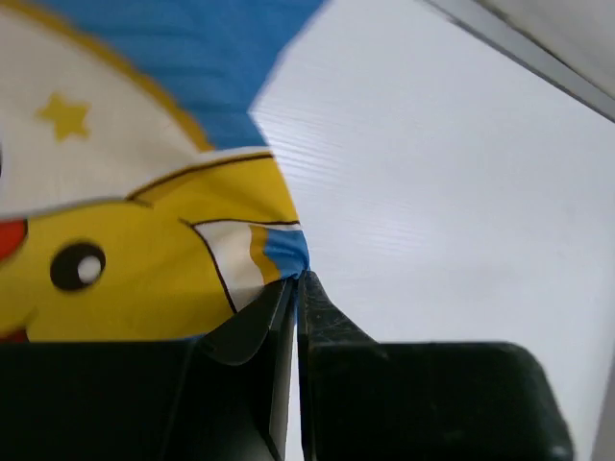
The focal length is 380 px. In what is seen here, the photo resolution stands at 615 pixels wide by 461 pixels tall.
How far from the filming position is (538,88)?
1.221 feet

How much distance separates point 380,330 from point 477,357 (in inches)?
10.62

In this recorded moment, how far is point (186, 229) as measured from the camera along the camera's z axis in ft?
0.556

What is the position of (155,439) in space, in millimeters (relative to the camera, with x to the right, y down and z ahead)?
(-12, 16, 29)

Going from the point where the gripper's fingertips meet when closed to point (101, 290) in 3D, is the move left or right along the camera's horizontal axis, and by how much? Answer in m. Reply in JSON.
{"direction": "left", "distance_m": 0.080}

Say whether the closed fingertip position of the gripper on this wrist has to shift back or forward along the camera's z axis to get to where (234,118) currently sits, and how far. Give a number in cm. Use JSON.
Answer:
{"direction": "forward", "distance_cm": 3.3}

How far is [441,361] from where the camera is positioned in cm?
3.3

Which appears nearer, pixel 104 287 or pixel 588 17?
pixel 104 287

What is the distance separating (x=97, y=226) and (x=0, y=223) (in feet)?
0.104

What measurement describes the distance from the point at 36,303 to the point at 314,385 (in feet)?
0.510

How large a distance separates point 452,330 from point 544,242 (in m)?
0.182

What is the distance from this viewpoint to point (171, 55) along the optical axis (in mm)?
162

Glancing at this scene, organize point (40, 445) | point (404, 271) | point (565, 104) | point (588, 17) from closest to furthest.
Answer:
point (40, 445)
point (404, 271)
point (588, 17)
point (565, 104)

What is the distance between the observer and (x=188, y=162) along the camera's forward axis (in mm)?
172

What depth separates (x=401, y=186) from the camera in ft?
0.930

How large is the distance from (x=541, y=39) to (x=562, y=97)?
8.0cm

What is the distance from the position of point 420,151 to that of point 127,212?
216mm

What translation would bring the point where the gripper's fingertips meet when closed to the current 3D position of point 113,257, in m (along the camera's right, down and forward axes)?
(-0.076, -0.007, 0.007)

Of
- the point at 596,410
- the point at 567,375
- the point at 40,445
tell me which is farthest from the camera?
the point at 596,410

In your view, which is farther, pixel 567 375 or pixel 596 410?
pixel 596 410

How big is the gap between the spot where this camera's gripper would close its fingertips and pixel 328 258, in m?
0.105

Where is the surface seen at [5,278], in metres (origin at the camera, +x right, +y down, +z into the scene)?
(-0.114, 0.016, 0.139)

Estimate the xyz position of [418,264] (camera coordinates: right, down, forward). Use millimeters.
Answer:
(89, 23, 309)

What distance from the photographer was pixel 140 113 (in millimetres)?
160

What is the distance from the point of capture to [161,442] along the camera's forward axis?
0.029 m

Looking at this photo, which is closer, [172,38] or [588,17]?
[172,38]

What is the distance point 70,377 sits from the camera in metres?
0.032
